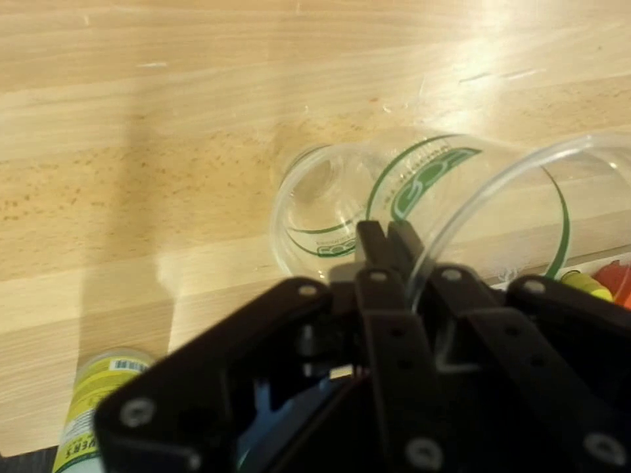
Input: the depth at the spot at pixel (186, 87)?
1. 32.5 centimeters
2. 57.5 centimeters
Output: 1. 32.5 centimeters
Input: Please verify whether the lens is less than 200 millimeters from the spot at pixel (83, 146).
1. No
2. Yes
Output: 1. No
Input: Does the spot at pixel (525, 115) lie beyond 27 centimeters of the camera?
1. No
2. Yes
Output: 2. Yes
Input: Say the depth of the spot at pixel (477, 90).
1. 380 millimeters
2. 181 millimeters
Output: 1. 380 millimeters
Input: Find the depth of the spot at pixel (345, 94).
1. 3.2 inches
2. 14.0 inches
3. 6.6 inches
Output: 2. 14.0 inches
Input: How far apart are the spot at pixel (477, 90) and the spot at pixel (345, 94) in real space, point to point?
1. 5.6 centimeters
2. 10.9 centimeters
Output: 2. 10.9 centimeters
